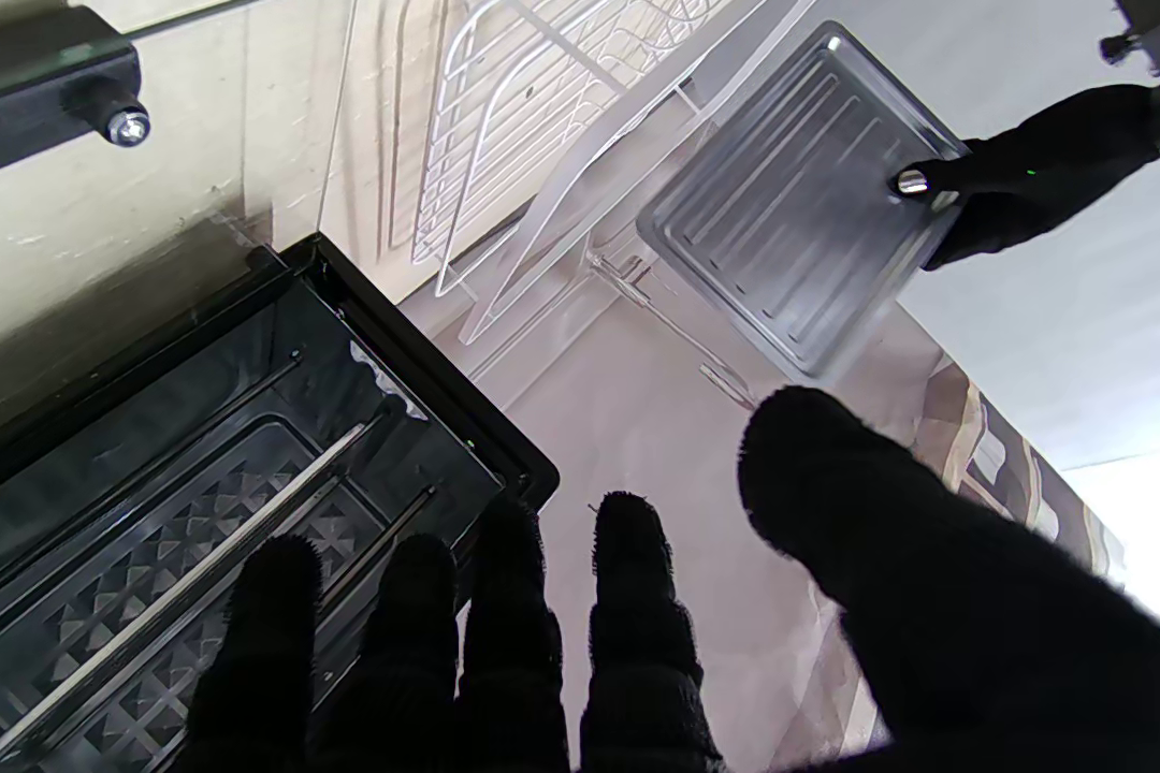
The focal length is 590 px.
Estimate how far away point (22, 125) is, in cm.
12.8
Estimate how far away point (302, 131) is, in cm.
25.4
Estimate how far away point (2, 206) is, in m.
0.167
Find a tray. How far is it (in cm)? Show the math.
Position in the image: (795, 204)
Endpoints: (728, 120), (902, 284)
Apparent size = √((902 − 728)² + (284 − 120)²) = 239 px
Real size ≈ 16.5 cm
Depth = focal length × real size ÷ apparent size = 590 × 16.5 ÷ 239 = 40.7 cm
